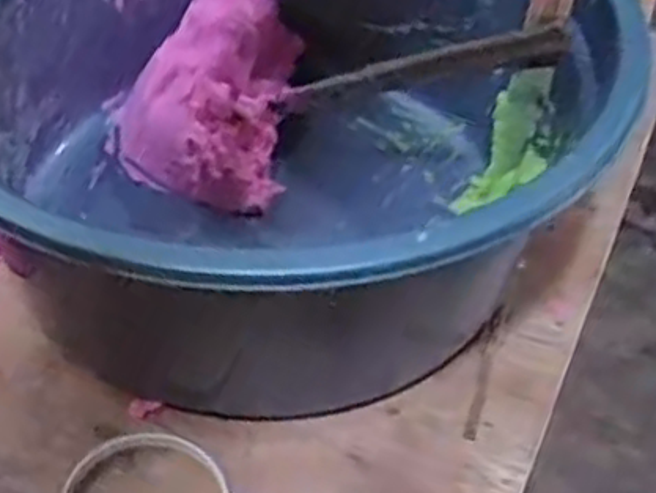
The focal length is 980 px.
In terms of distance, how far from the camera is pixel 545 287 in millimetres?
625

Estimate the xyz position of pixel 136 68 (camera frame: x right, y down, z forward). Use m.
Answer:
(-0.149, -0.138, 0.742)

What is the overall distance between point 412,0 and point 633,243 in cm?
128.7

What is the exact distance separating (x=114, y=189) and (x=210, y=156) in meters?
0.083

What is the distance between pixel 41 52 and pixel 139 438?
28.8cm

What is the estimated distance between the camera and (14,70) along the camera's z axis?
0.642 meters

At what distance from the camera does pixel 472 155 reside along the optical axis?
2.361ft

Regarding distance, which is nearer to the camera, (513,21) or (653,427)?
(513,21)

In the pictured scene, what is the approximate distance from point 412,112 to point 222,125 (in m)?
0.156

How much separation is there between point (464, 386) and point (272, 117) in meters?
0.218

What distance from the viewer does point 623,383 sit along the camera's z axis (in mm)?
1707

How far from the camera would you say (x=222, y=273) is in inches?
15.91

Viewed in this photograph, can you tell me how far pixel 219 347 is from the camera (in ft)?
1.884

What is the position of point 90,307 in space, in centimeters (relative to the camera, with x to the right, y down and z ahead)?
(-13.7, 3.5, 55.6)

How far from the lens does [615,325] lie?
1757mm

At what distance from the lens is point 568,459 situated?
5.265 ft

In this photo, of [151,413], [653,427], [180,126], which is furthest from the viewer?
[653,427]

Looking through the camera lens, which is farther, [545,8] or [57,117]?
[57,117]

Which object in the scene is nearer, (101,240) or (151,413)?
(101,240)

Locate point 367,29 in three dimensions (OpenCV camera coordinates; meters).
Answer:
(0.029, -0.165, 0.739)

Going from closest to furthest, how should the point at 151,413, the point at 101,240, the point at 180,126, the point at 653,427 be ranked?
the point at 101,240 → the point at 151,413 → the point at 180,126 → the point at 653,427

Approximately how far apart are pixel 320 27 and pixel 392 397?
31.5 cm

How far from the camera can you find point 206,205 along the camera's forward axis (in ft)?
2.184
